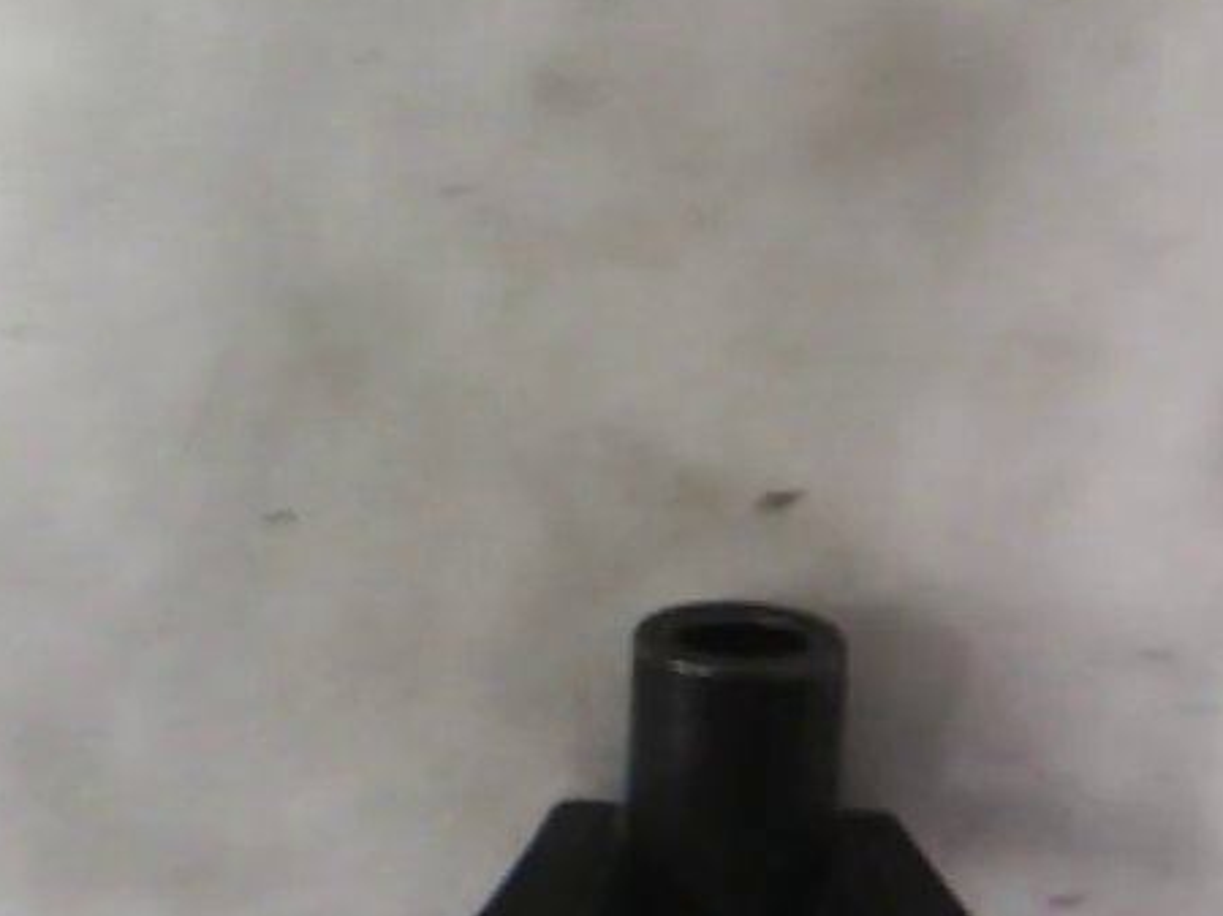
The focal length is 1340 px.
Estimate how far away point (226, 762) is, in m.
0.126
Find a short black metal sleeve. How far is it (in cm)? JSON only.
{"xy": [743, 727], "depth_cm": 10.1}
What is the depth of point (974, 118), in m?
0.120
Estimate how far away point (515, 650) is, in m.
0.126
